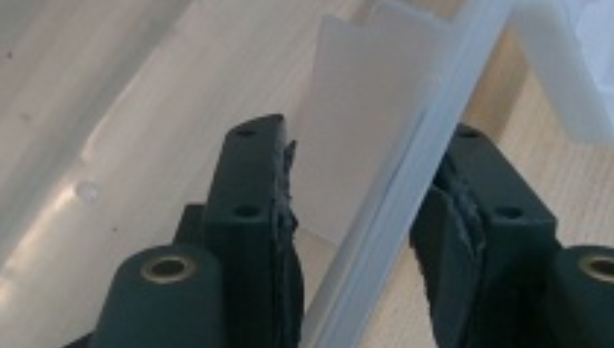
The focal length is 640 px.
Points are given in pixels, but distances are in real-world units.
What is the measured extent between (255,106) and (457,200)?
11.5 cm

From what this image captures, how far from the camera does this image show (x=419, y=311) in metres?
0.172

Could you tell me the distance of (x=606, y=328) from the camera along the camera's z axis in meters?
0.063

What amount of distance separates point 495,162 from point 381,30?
0.081 ft

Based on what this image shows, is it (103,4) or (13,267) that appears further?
(103,4)

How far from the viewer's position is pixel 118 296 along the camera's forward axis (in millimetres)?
69

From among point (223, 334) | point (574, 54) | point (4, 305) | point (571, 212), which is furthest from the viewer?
point (571, 212)

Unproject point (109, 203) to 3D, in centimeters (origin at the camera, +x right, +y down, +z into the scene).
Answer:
(-5.5, 0.8, 17.7)

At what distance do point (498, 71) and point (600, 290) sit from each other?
0.146 metres

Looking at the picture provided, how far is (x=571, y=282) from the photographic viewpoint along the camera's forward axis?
70 mm

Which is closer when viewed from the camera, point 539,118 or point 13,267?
point 13,267

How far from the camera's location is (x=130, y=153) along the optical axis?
0.183 metres

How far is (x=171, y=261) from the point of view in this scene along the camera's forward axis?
7.5 cm

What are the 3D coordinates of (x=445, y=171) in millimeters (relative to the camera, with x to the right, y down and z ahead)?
(20, 0, 91)

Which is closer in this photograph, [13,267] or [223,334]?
[223,334]

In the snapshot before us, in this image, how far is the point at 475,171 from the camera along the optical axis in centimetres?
8.7

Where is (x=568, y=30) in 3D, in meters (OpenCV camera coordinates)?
(0.046, -0.025, 0.113)

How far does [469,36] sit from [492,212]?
0.024 meters

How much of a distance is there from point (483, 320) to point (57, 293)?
124mm

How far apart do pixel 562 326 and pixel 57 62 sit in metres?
0.170

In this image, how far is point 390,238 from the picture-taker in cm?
8.3

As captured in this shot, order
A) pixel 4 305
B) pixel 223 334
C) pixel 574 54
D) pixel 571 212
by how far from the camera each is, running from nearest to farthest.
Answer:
1. pixel 223 334
2. pixel 574 54
3. pixel 4 305
4. pixel 571 212

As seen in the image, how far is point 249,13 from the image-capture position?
0.674 ft
